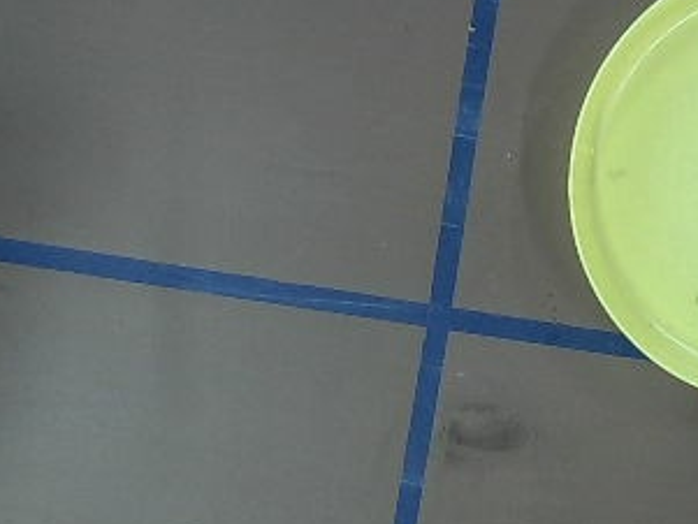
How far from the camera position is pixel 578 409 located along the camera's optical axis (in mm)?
453

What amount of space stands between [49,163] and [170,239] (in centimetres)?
5.7

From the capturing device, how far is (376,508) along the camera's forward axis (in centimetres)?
46.5

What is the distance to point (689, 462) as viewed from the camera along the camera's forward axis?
450 mm

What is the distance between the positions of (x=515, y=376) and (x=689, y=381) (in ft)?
0.242

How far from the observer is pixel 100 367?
1.544 ft

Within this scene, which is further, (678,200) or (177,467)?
(177,467)

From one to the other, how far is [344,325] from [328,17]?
4.98 inches

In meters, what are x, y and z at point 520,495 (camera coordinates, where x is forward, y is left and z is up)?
(0.459, -0.074, -0.102)

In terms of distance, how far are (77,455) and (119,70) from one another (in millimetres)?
162

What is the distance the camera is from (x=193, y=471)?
1.546ft

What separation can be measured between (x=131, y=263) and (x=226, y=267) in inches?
1.53

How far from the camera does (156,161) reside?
1.510 feet

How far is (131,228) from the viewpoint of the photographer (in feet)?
1.522

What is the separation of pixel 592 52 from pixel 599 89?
0.020m

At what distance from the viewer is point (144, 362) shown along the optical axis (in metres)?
0.469

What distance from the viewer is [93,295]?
1.535ft

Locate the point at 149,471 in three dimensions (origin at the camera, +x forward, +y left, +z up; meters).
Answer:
(0.473, 0.085, -0.090)

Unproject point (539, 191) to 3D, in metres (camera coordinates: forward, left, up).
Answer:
(0.446, -0.079, 0.030)

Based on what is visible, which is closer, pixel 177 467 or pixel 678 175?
pixel 678 175
